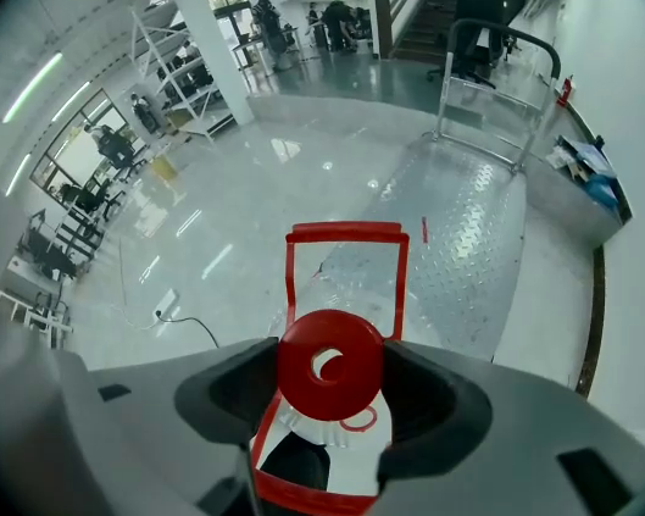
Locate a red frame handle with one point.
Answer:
(346, 232)

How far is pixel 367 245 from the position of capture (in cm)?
66.1

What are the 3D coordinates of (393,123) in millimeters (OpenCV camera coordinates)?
(462, -898, 1011)

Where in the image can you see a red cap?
(331, 364)

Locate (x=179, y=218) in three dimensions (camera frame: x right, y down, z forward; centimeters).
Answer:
(-119.2, -31.4, 132.4)

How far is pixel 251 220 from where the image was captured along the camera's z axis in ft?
3.584

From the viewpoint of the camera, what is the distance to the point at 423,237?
23.74 inches

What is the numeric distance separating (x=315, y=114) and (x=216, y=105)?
2250mm

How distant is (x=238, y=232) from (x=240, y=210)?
18.6 cm

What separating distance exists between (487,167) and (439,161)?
25.7 centimetres

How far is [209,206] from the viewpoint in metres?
1.280

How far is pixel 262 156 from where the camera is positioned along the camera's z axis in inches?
55.92

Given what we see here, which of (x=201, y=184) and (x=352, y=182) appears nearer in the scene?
(x=352, y=182)

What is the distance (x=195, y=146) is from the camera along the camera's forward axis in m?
2.086

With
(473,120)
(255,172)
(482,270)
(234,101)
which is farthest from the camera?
(234,101)

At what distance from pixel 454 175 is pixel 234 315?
1226mm

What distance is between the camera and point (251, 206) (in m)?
1.149

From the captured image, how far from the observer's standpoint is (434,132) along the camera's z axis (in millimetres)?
797

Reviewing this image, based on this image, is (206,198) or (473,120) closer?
(473,120)
